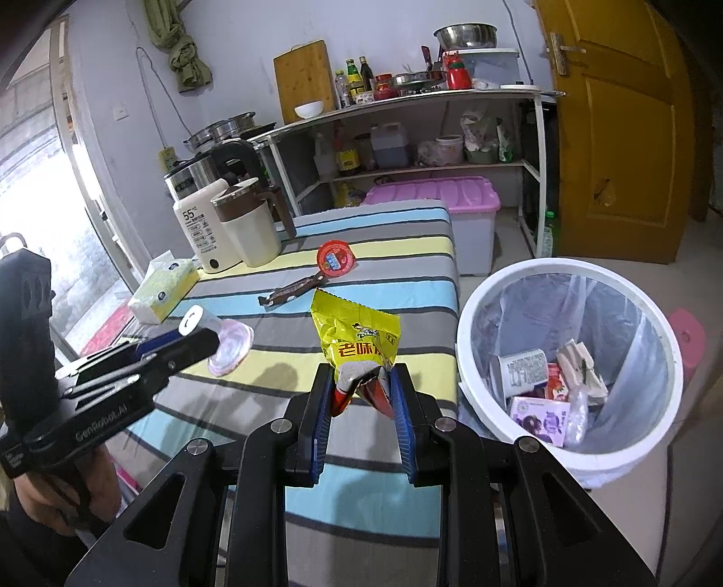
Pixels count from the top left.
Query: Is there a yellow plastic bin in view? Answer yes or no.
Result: No.
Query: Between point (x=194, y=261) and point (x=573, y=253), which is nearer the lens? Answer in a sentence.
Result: That would be point (x=194, y=261).
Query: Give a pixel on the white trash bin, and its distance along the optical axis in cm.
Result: (x=470, y=315), 23.9 centimeters
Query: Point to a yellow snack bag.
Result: (x=357, y=334)
